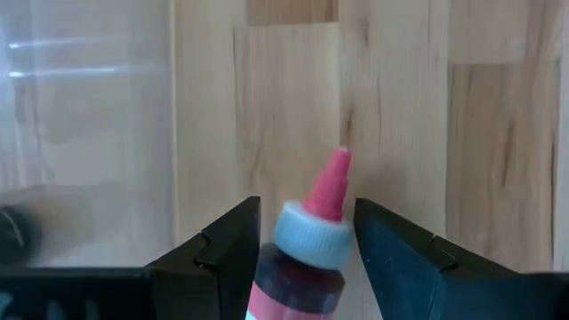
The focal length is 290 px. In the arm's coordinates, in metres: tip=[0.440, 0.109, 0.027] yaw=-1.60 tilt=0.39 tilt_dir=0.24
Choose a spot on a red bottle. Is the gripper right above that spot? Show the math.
Red bottle: at (299, 279)
Going straight down, the gripper lands at: (313, 212)
Error right in the picture ≈ -0.004 m
Error up in the picture ≈ -0.021 m
Picture right, in the arm's axes = (cos(yaw), sin(yaw)) = (cos(-1.60), sin(-1.60)) = (-0.029, -1.000)
Picture up, in the arm's axes = (-sin(yaw), cos(yaw)) = (1.000, -0.029)
Move = error right × picture right + error up × picture up = -0.004 × (-0.029, -1.000) + (-0.021) × (1.000, -0.029) = (-0.021, 0.005) m
New position = tip + move = (0.440, 0.109) + (-0.021, 0.005) = (0.419, 0.114) m
Distance to move = √((-0.021)² + 0.005²) = 0.022 m
Lined up (within 0.02 m)? 0.022 ≥ 0.02, so no
